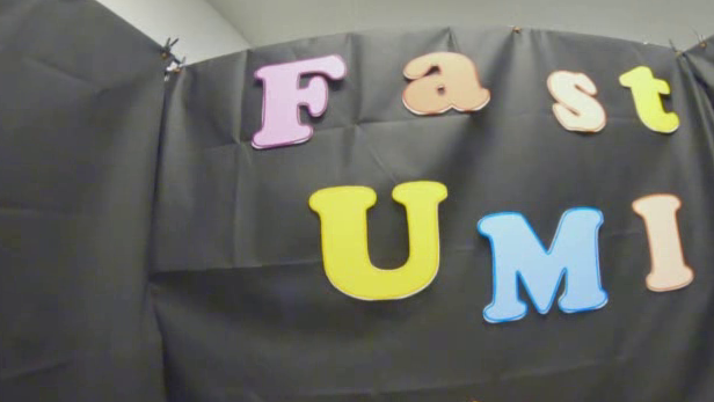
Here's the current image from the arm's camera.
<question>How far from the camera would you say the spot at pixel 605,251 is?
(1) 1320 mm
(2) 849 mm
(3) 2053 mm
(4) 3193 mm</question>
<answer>2</answer>
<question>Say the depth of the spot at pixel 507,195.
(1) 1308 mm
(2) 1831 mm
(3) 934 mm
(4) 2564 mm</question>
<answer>3</answer>
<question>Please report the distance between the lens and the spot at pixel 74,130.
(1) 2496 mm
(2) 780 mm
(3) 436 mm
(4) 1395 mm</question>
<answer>2</answer>
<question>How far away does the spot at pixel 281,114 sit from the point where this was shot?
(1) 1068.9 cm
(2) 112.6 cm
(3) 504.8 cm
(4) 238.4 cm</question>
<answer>2</answer>
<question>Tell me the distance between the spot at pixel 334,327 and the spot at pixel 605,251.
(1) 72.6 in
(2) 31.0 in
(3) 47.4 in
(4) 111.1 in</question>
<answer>2</answer>
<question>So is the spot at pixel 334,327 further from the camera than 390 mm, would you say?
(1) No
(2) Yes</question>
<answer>2</answer>
